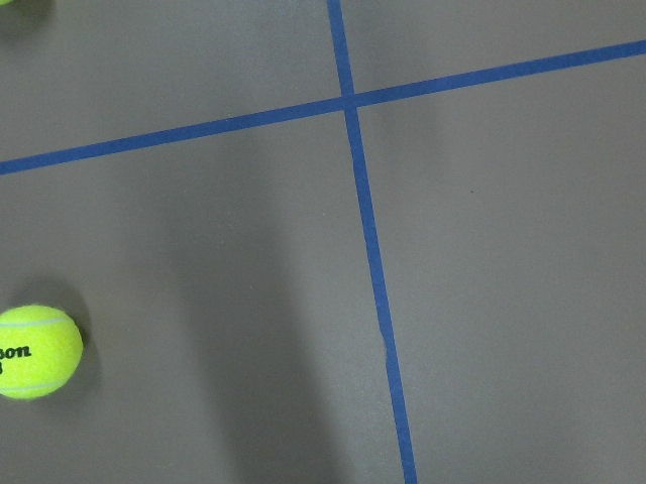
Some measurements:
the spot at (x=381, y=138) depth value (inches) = 14.2
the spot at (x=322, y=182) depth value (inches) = 14.4
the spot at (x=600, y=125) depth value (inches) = 13.8
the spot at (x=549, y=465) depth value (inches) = 14.7
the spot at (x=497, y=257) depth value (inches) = 14.3
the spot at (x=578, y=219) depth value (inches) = 14.1
